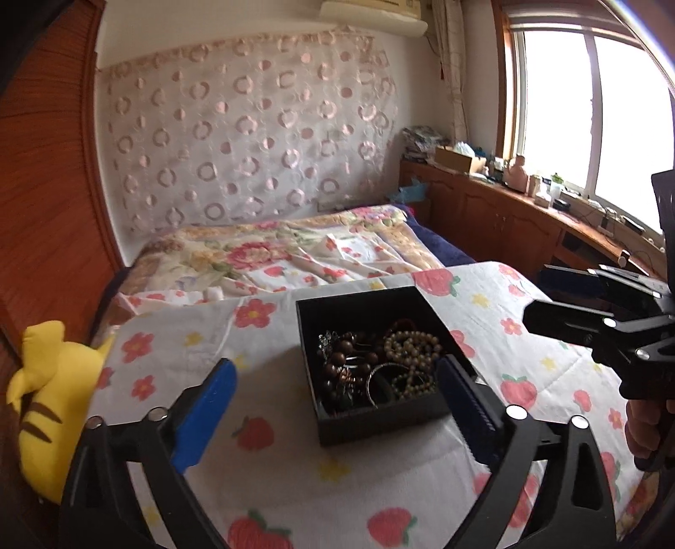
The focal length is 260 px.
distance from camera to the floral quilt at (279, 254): 102.6 centimetres
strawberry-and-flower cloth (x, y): (270, 477)
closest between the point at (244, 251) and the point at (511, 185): the point at (244, 251)
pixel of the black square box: (338, 427)
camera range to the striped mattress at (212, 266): can't see any striped mattress
